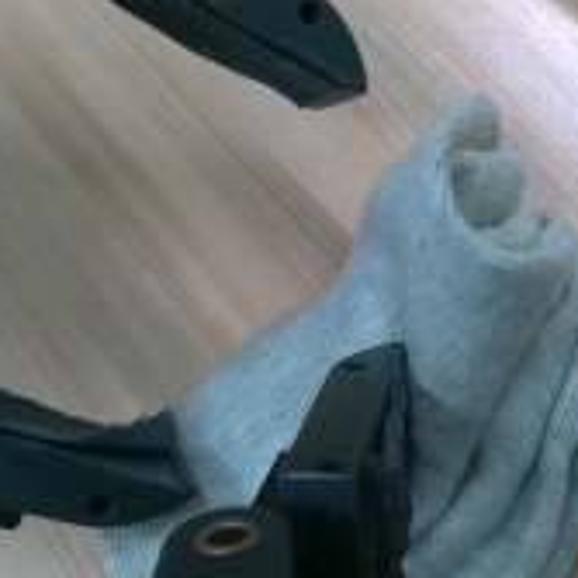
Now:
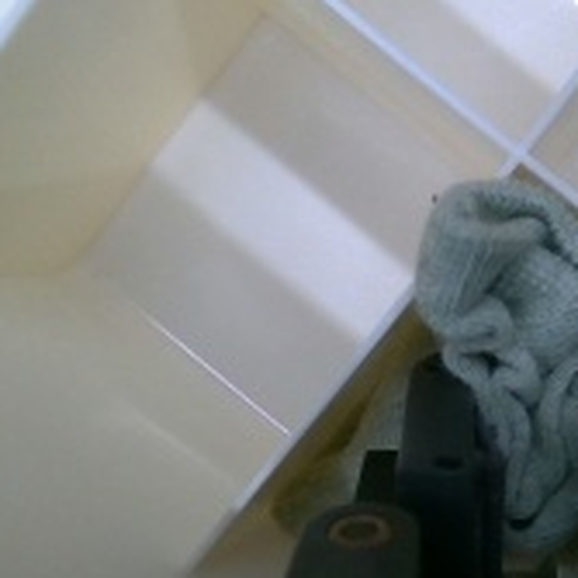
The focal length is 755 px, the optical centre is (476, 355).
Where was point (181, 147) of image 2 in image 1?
out of view
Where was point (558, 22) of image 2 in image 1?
out of view
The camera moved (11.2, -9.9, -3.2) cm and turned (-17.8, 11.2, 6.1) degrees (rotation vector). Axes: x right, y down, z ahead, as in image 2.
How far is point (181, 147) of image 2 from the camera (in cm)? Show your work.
In image 1: out of view, so can't triangulate
Estimated depth ≈ 13.7 cm
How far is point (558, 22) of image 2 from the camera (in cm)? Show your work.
In image 1: out of view, so can't triangulate
Estimated depth ≈ 13.2 cm
